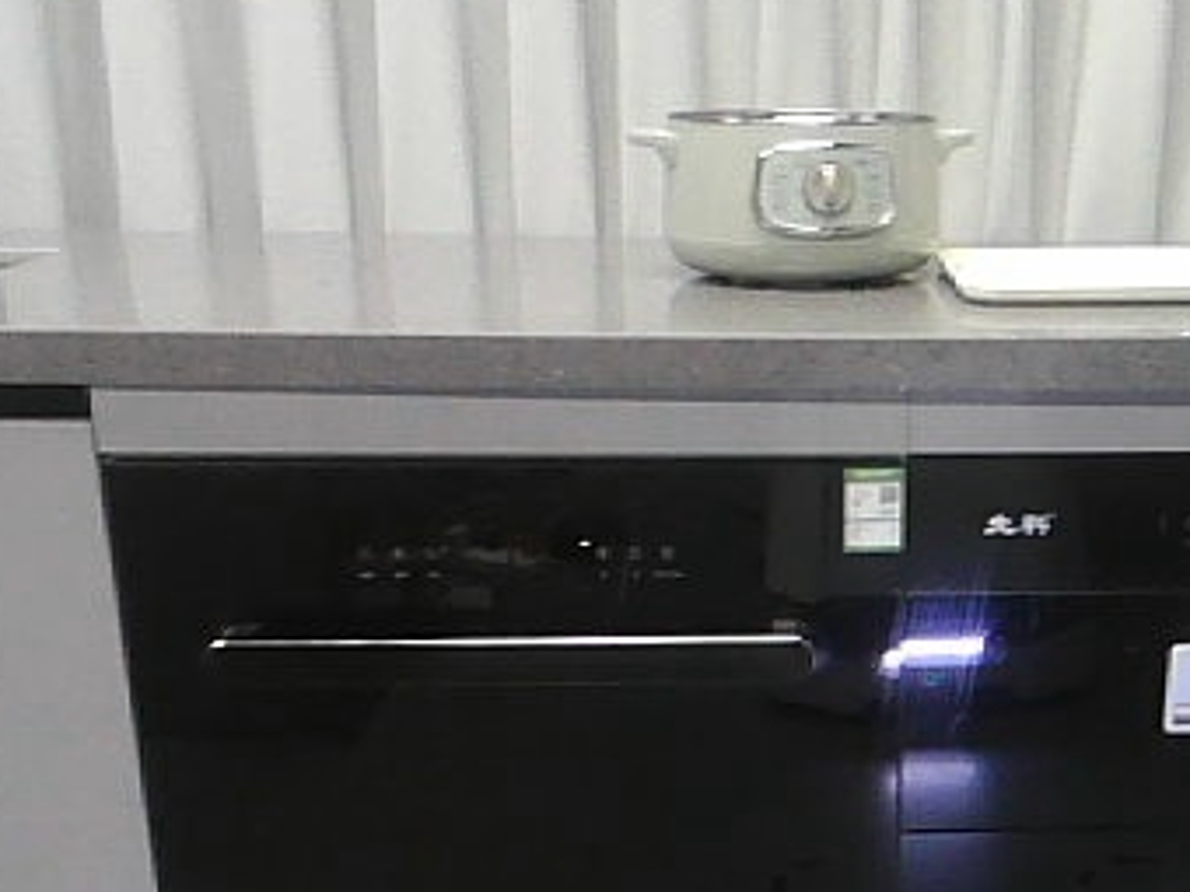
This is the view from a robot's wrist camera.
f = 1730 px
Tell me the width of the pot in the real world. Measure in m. 0.14 m
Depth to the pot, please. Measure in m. 1.44 m
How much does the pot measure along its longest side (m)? 0.23 m
